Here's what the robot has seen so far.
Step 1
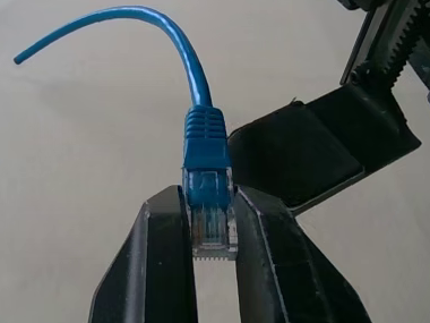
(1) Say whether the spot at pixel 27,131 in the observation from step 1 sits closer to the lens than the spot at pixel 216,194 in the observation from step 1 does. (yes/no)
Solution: no
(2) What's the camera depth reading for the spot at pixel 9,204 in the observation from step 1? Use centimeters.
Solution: 18.4 centimetres
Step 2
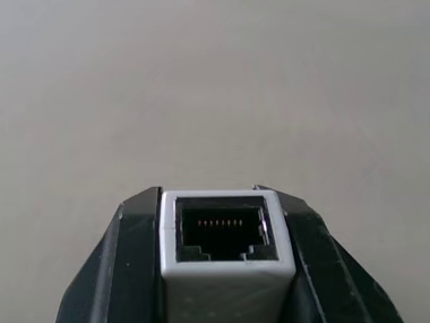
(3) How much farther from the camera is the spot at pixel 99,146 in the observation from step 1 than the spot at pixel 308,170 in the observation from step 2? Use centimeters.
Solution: 8.1 centimetres
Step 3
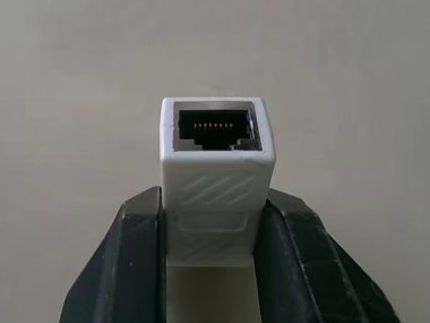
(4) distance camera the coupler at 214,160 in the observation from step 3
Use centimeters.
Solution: 7.9 centimetres
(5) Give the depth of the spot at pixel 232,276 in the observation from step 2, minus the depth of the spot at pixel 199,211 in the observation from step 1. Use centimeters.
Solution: -2.7 centimetres
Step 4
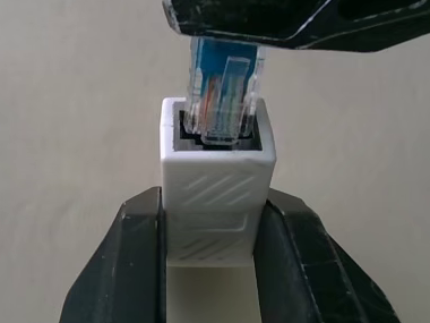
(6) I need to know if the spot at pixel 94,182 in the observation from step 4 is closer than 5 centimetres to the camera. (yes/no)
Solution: no
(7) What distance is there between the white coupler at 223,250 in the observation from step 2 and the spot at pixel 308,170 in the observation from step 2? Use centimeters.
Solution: 7.0 centimetres
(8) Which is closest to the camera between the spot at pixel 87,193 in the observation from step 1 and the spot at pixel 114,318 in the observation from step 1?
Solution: the spot at pixel 114,318 in the observation from step 1
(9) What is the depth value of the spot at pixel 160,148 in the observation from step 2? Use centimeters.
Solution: 14.3 centimetres
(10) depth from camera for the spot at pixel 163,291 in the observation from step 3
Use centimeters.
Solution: 6.3 centimetres
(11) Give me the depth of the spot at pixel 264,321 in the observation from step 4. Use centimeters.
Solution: 8.0 centimetres
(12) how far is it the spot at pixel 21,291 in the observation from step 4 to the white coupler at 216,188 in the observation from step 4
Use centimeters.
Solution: 5.0 centimetres
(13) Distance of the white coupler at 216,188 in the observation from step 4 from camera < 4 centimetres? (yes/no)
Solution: no
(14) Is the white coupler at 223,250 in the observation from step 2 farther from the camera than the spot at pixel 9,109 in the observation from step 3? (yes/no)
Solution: no
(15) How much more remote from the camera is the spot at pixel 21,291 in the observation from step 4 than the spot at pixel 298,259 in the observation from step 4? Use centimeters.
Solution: 2.4 centimetres
